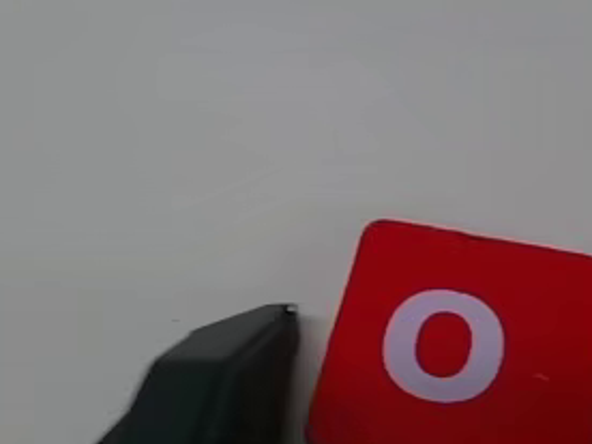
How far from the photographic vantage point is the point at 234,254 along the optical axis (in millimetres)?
118

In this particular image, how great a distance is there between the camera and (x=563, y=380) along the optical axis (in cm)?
9.5

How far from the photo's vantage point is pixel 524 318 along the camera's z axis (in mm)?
99

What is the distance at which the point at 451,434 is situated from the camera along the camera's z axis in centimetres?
9.3

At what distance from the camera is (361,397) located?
0.096 meters

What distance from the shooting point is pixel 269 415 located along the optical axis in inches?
3.79

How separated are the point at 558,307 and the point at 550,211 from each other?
2.3 cm

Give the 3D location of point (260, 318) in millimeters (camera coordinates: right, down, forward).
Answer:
(-4, 12, 103)

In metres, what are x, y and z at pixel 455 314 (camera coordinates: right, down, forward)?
(0.019, 0.011, 0.101)

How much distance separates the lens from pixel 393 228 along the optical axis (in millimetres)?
108

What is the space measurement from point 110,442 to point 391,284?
4.3cm

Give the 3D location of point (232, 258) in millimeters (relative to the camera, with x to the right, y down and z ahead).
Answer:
(-8, 5, 118)

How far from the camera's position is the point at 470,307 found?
10.1 cm

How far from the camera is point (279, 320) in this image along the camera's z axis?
0.103 m
